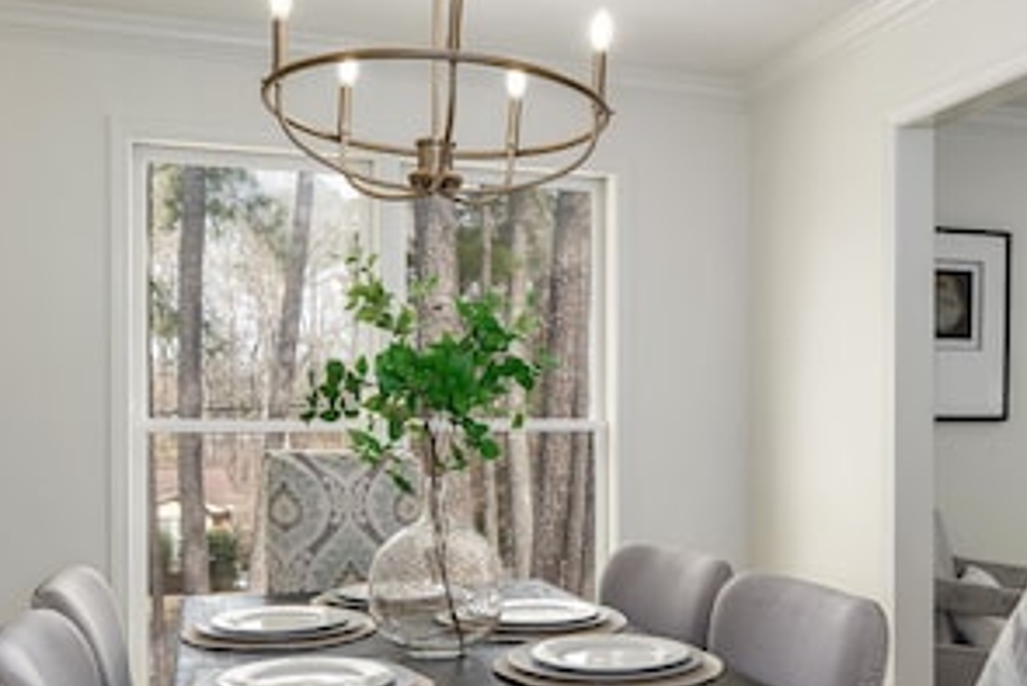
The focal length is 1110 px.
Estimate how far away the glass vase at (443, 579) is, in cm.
207.0
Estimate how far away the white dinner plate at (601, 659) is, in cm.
197.3
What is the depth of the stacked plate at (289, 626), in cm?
227.3
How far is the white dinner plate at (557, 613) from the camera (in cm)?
240.4
